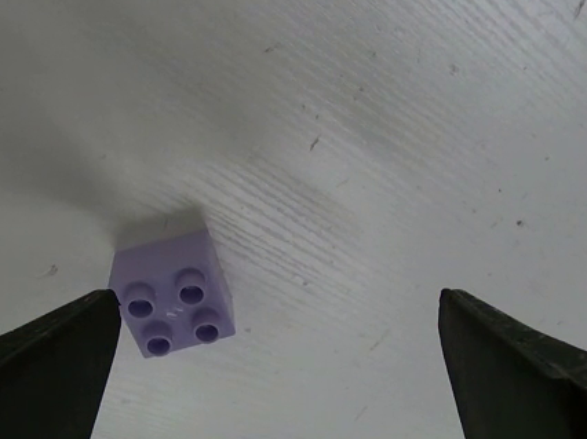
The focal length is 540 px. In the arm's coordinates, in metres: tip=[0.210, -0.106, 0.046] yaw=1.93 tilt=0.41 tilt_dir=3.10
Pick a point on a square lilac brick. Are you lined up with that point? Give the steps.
Square lilac brick: at (171, 304)
Going straight down, the gripper lands at: (259, 238)
Gap right in the picture ≈ -0.029 m
Gap up in the picture ≈ -0.010 m
Picture right, in the arm's axes = (cos(yaw), sin(yaw)) = (cos(1.93), sin(1.93)) = (-0.352, 0.936)
Picture up, in the arm's axes = (-sin(yaw), cos(yaw)) = (-0.936, -0.352)
Move = gap right * picture right + gap up * picture up = -0.029 * (-0.352, 0.936) + (-0.010) * (-0.936, -0.352) = (0.020, -0.024) m
Goal = tip + move = (0.210, -0.106) + (0.020, -0.024) = (0.230, -0.130) m
Length of the move = sqrt(0.020^2 + (-0.024)^2) = 0.031 m
Lined up (within 0.02 m)? 0.031 >= 0.02, so no
